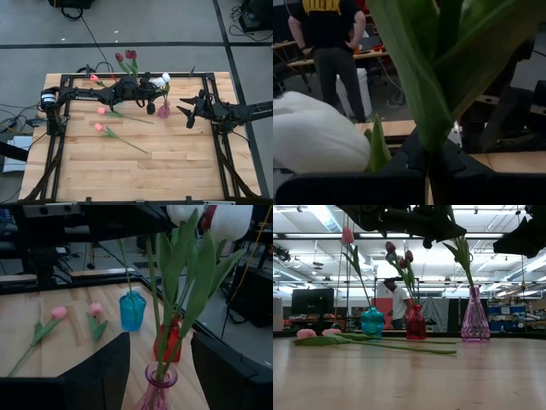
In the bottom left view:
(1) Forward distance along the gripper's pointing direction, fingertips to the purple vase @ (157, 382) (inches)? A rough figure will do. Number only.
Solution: 2
